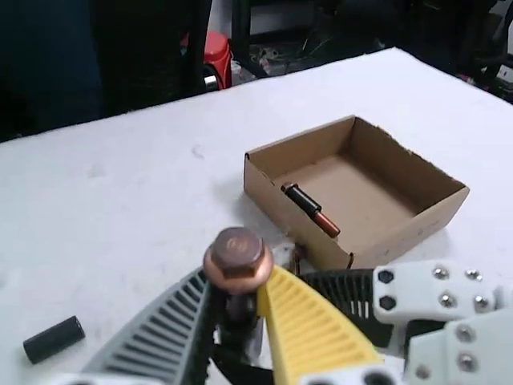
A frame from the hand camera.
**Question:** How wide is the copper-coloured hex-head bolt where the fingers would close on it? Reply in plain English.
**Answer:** The width across the copper-coloured hex-head bolt works out to 20mm.

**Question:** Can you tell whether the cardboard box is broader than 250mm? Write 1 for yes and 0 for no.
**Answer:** 0

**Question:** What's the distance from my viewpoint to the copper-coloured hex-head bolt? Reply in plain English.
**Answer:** The copper-coloured hex-head bolt appears at a camera distance of 110mm.

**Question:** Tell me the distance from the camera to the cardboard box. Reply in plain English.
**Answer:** The cardboard box lies at roughly 470mm from the camera.

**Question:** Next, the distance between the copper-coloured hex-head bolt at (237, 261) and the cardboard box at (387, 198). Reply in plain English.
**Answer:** The straight-line distance between the copper-coloured hex-head bolt at (237, 261) and the cardboard box at (387, 198) is 400mm.

